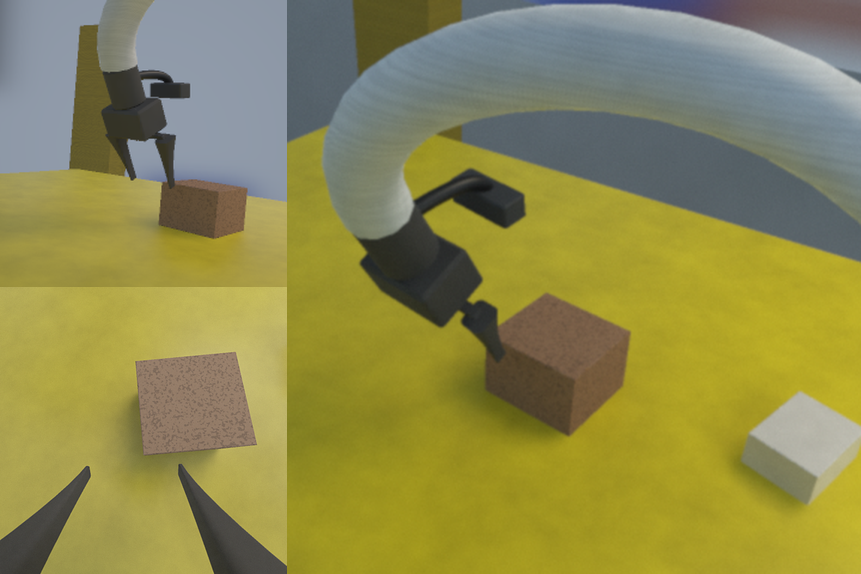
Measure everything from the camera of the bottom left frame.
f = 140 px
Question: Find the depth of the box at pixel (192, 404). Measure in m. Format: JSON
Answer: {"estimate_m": 0.139}

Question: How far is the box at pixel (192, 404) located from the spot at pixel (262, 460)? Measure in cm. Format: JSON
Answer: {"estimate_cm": 14.3}

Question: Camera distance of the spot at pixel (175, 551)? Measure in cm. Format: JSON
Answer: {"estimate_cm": 17.9}

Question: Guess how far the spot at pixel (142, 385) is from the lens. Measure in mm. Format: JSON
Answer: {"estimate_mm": 143}

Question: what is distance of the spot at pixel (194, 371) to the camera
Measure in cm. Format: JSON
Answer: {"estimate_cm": 14.5}

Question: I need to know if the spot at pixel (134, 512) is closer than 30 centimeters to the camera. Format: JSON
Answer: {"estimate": true}

